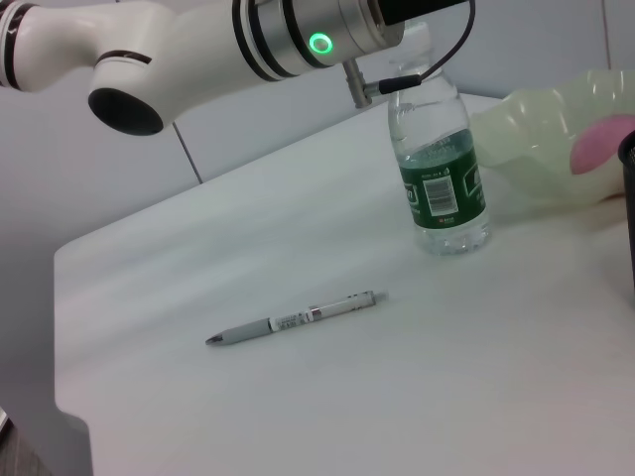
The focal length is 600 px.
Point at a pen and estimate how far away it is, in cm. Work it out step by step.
Location: (293, 319)
Endpoints: (205, 343), (386, 293)
Apparent size = sqrt((386 - 205)**2 + (343 - 293)**2) = 188 px
True size ~ 14.9 cm
Distance = focal length * true size / apparent size = 600 * 14.9 / 188 = 47.6 cm
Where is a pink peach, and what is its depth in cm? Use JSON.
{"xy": [607, 139], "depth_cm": 47.3}
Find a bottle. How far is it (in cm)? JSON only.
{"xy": [437, 169], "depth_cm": 45.0}
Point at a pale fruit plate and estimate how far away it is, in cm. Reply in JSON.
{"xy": [541, 134], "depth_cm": 60.2}
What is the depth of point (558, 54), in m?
0.689
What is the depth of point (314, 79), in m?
0.910
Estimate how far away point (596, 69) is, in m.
0.648
